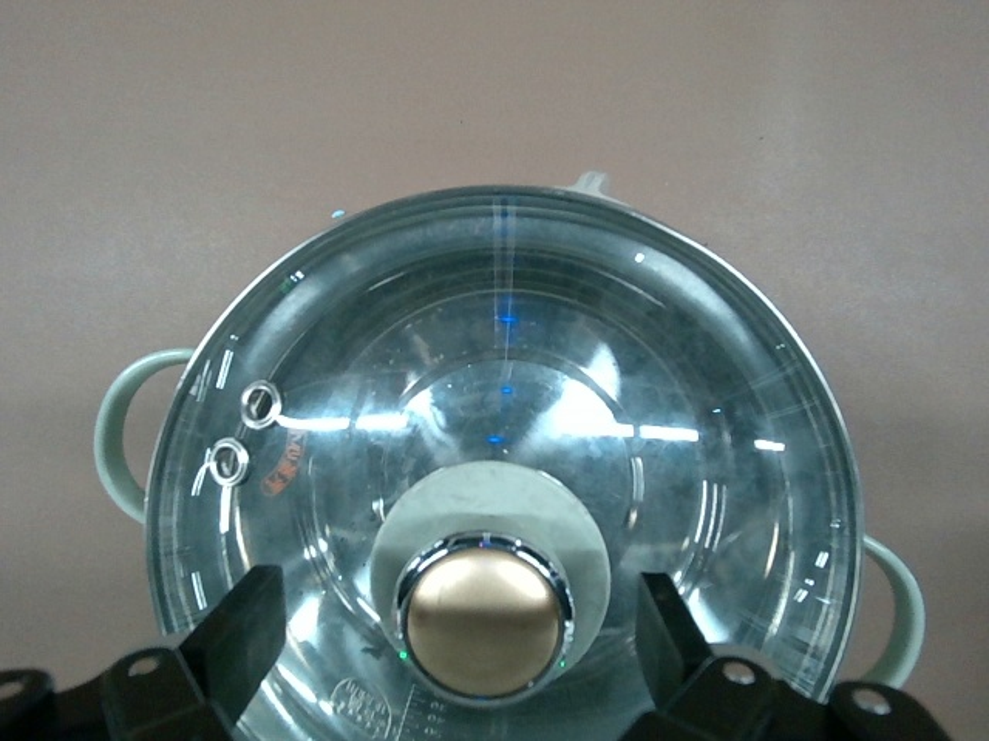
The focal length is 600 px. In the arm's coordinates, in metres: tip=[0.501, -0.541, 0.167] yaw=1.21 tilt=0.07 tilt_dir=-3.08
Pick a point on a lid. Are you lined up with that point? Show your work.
Lid: at (489, 405)
Going straight down, the gripper lands at: (461, 603)
Offset right in the image: about 0.007 m
Offset up in the image: about 0.051 m
Image right, in the arm's axes = (cos(yaw), sin(yaw)) = (cos(1.21), sin(1.21)) = (0.353, 0.936)
Image up, in the arm's axes = (-sin(yaw), cos(yaw)) = (-0.936, 0.353)
Move = offset right * image right + offset up * image up = 0.007 * (0.353, 0.936) + 0.051 * (-0.936, 0.353) = (-0.045, 0.025) m
Target = tip + move = (0.501, -0.541) + (-0.045, 0.025) = (0.456, -0.516) m
Distance to move = sqrt((-0.045)^2 + 0.025^2) = 0.051 m
Lined up (within 0.02 m)? 0.051 >= 0.02, so no
